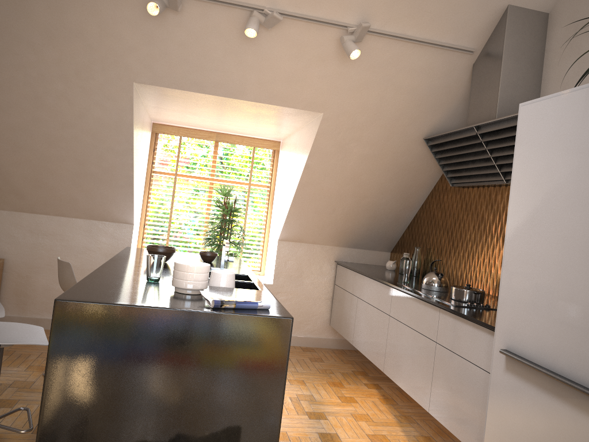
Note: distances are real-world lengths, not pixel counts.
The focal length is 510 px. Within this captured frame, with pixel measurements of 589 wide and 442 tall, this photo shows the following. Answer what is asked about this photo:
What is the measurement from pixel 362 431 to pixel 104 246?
3008 mm

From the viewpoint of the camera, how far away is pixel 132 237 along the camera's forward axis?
5.03 m

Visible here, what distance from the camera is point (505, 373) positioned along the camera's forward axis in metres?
2.20

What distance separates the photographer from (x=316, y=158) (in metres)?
4.42

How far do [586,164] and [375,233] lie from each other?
11.3ft

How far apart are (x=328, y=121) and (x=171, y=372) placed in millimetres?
2497

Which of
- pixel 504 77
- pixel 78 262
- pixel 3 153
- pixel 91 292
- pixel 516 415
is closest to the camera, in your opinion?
pixel 516 415

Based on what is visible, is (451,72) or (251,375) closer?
(251,375)

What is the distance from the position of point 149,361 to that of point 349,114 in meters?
2.56

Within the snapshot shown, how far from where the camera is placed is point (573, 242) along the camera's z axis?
1907 millimetres

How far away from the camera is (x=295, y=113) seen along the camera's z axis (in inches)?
165

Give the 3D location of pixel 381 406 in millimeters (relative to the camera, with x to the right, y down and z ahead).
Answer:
(660, 1576, 3887)

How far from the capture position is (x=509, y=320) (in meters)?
2.22

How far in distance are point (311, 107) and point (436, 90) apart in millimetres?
967

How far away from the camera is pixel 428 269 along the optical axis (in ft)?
15.3

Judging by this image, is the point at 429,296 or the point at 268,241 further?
the point at 268,241

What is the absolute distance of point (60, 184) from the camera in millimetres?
4554

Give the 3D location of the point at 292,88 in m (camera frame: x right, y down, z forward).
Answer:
(-0.02, -0.83, 3.84)

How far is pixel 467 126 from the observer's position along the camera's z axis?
3.60 meters

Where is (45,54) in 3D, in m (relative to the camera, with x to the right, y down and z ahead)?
(-1.73, -1.00, 3.54)

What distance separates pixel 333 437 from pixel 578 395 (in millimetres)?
1812

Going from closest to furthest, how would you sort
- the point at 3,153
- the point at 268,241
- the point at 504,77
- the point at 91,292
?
1. the point at 91,292
2. the point at 504,77
3. the point at 3,153
4. the point at 268,241

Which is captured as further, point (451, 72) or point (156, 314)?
point (451, 72)
